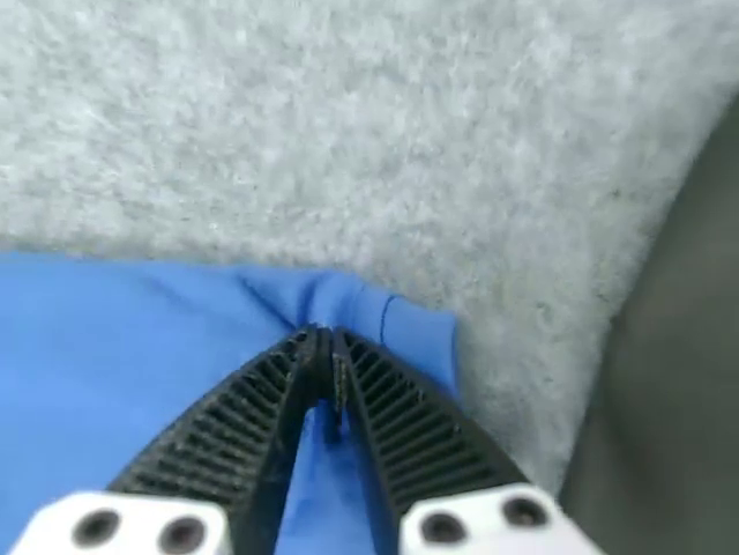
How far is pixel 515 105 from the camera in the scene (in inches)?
4.77

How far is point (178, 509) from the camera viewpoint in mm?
75

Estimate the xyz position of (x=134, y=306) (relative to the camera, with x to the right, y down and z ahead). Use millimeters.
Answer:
(-56, 9, 128)

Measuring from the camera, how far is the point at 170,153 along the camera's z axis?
0.126 meters

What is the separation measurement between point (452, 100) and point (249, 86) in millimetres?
47

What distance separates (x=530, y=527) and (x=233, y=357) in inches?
3.16

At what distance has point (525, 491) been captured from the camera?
7.9 cm

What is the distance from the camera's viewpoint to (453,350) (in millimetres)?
128

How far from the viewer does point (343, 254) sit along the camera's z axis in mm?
131

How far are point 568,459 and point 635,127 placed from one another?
0.086m

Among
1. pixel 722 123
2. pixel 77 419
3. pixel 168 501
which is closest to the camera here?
pixel 168 501

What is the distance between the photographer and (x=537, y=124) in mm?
122

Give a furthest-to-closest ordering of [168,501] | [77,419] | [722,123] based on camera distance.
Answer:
1. [77,419]
2. [722,123]
3. [168,501]

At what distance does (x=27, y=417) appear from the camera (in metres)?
0.137

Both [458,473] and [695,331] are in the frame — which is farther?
[695,331]

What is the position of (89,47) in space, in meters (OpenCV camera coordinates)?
(-0.063, -0.051, 0.121)

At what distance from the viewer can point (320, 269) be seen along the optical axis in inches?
5.15

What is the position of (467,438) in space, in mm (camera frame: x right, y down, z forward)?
(18, 30, 94)

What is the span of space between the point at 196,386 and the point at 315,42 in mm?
88

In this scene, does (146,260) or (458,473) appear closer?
(458,473)

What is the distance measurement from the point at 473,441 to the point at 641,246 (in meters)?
0.069

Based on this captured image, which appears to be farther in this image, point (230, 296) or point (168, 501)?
point (230, 296)
